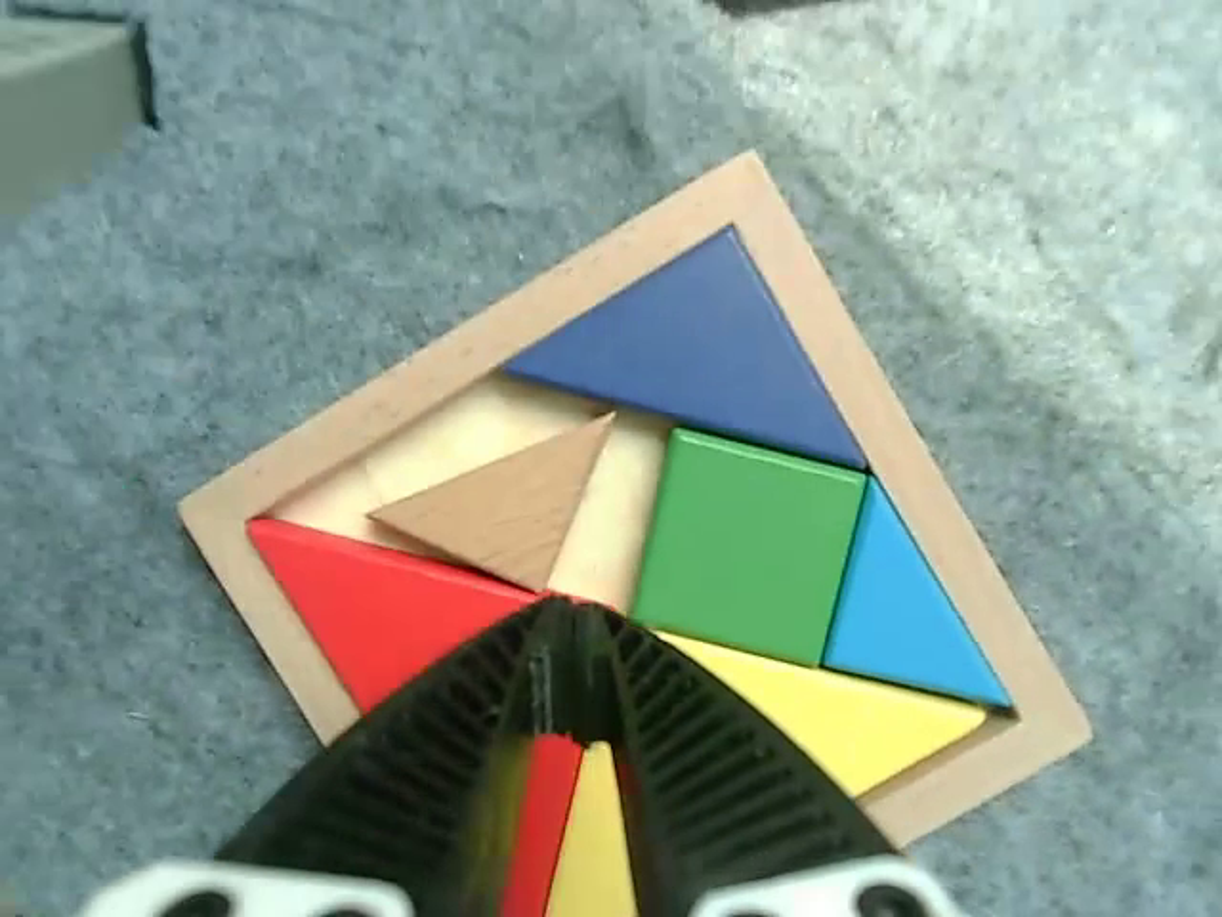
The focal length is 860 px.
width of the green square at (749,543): 3.4 cm.
